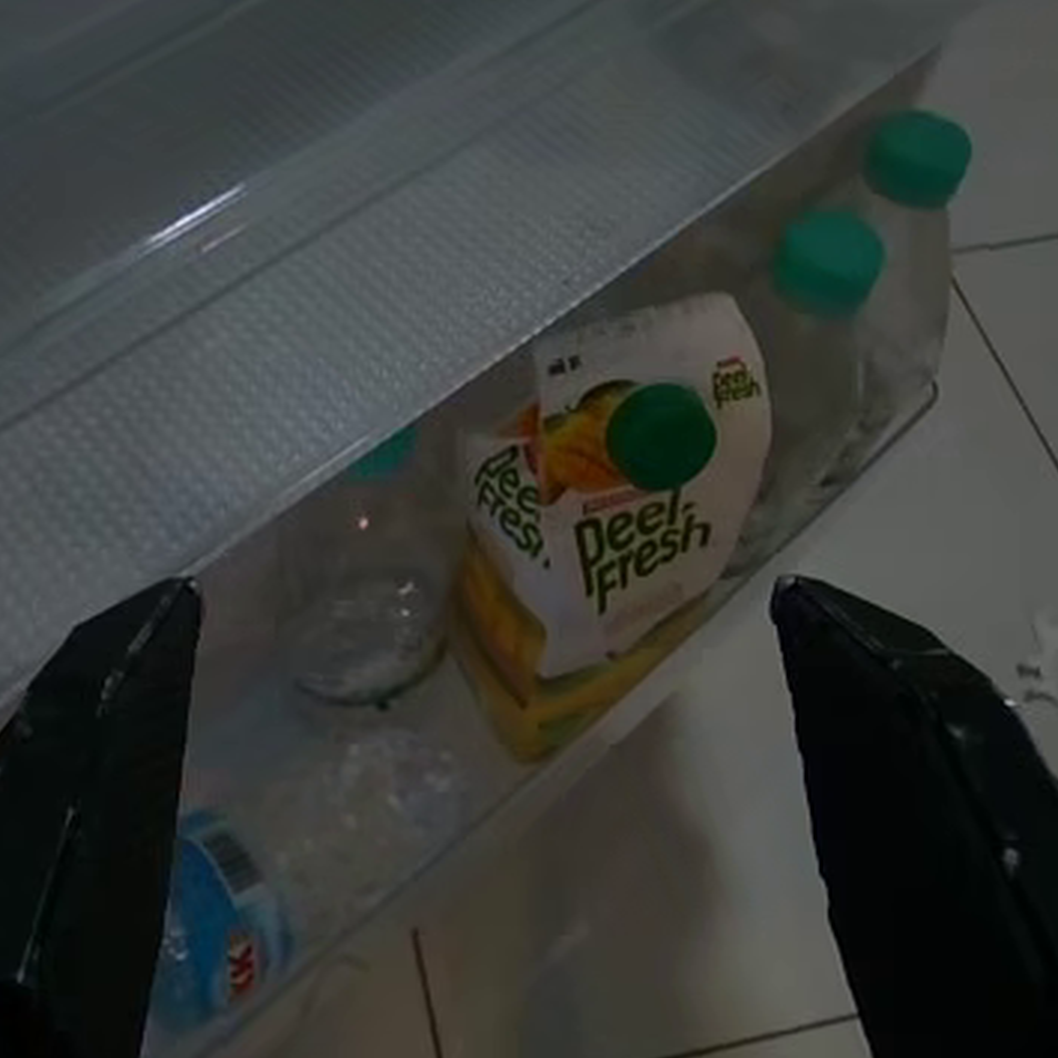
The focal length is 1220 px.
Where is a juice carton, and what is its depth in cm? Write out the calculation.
Pixel: (608, 536)
Edges: (472, 517), (738, 532)
Apparent size = sqrt((738 - 472)**2 + (532 - 517)**2) = 266 px
Real size ~ 7.4 cm
Depth = focal length * real size / apparent size = 1220 * 7.4 / 266 = 33.9 cm
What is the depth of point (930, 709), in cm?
8.5
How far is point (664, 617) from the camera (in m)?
0.360
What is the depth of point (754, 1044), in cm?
72.9
